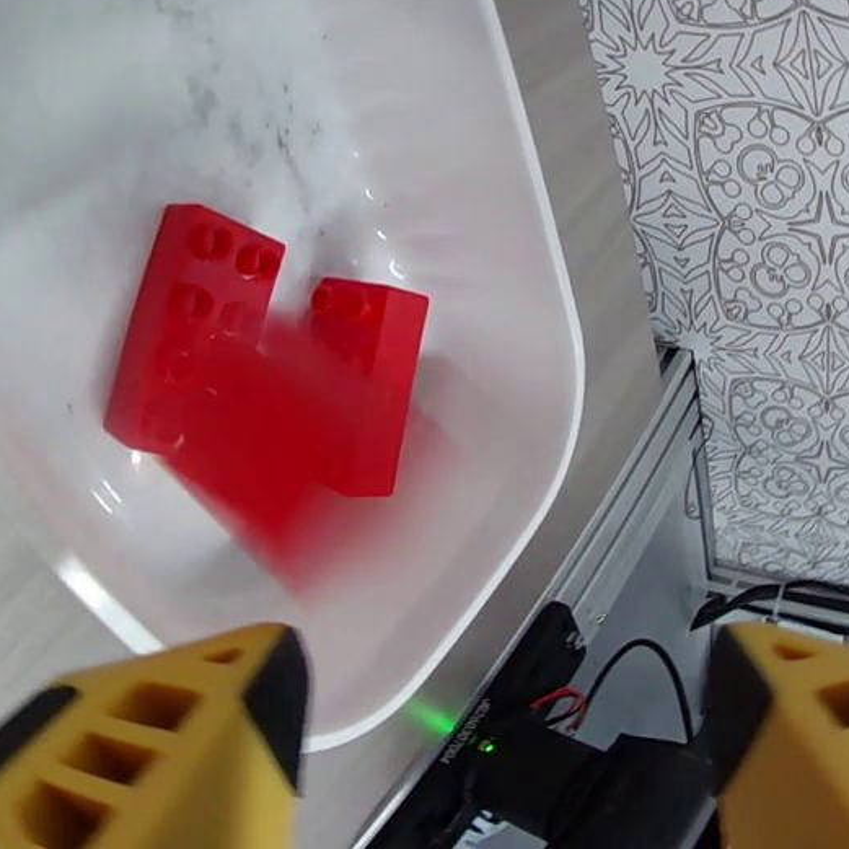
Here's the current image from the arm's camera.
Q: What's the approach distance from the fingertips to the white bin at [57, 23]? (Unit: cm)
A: 9.5
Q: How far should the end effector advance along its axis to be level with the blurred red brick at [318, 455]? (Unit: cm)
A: 10.4
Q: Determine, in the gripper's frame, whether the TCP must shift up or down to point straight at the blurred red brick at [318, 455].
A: down
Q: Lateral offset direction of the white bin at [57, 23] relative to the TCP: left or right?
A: left
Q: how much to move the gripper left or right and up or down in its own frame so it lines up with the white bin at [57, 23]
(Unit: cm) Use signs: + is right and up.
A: (-10.9, 9.6)
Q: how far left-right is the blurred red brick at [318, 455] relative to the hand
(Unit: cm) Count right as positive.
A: -5.1
